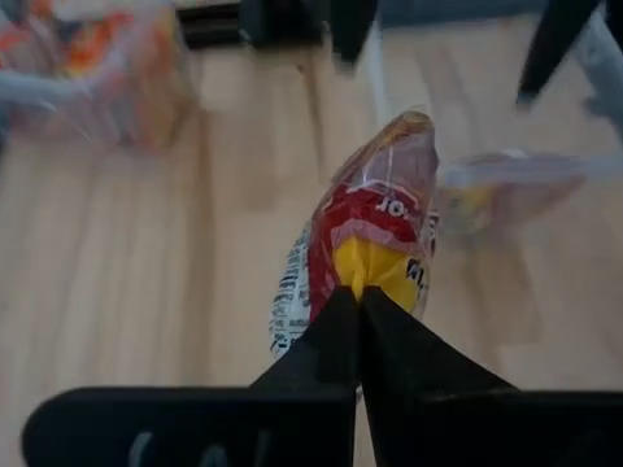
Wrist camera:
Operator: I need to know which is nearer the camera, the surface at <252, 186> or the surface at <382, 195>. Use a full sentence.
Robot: In the comparison between the surface at <252, 186> and the surface at <382, 195>, the closer to the camera is the surface at <382, 195>.
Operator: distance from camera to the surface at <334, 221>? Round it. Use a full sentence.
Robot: From the viewpoint of this photo, the surface at <334, 221> is 12 cm away.
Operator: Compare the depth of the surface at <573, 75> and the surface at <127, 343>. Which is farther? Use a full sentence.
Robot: For the surface at <573, 75> versus the surface at <127, 343>, the deeper object is the surface at <573, 75>.
